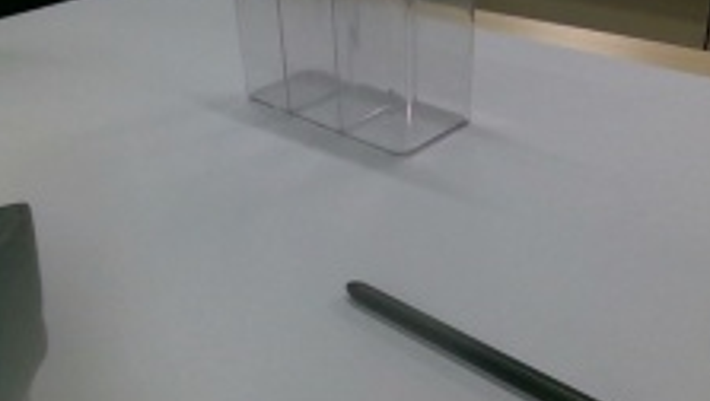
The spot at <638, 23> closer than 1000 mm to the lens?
No.

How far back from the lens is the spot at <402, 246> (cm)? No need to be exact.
28 cm from the camera.

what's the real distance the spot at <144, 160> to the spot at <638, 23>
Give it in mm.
That's roughly 1401 mm.

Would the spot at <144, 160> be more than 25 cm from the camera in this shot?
Yes.

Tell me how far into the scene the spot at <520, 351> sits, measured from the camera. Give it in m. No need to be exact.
Estimated at 0.22 m.

